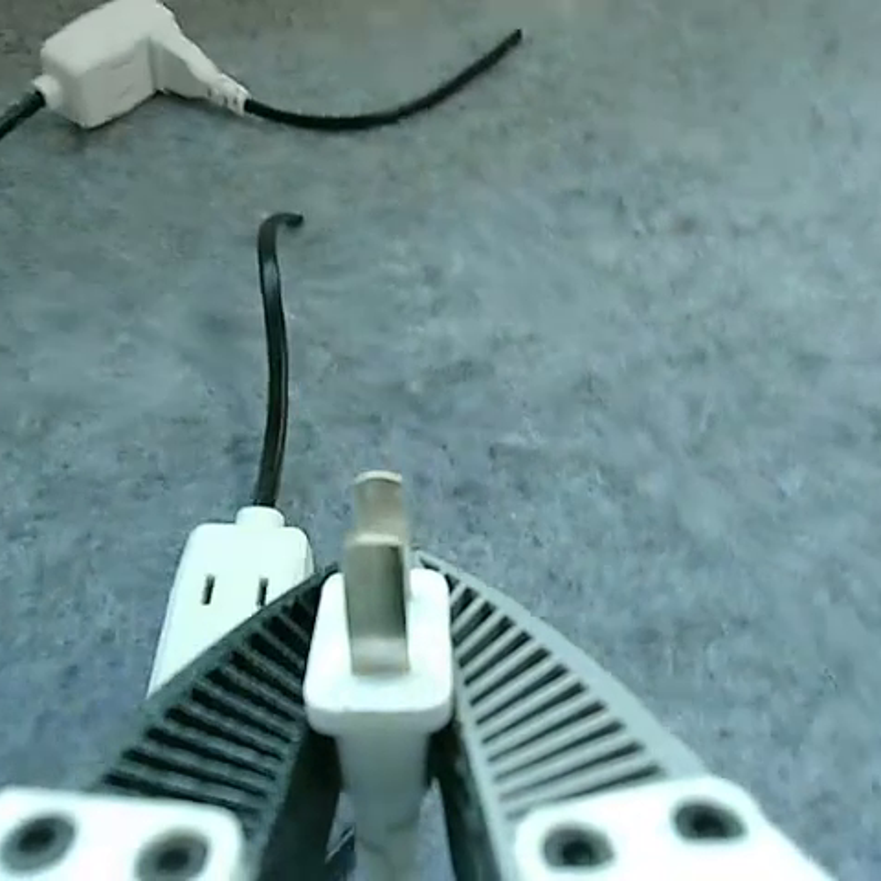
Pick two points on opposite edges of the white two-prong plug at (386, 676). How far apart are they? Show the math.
Physical span ≈ 1.7 cm
Edge pixels: (305, 676), (452, 676)
Apparent span = 452 − 305 = 147 px
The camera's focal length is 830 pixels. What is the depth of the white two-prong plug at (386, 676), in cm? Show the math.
Distance = focal length × physical span ÷ apparent span = 830 × 1.7 ÷ 147 = 9.6 cm
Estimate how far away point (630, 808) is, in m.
0.07
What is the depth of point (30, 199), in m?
0.27
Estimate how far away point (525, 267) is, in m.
0.26
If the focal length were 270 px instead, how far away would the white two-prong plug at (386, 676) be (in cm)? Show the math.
Distance = focal length × physical span ÷ apparent span = 270 × 1.7 ÷ 147 = 3.1 cm
